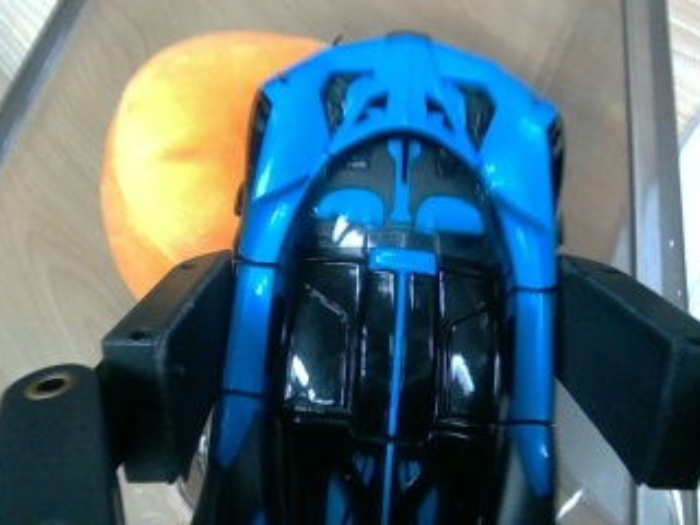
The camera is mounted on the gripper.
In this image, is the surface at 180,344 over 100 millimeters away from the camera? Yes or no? No.
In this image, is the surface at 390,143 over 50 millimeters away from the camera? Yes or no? Yes.
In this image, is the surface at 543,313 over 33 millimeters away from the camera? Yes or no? Yes.
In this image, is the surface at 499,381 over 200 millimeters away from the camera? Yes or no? No.
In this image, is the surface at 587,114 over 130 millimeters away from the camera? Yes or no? Yes.
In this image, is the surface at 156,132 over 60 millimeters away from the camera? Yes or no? Yes.
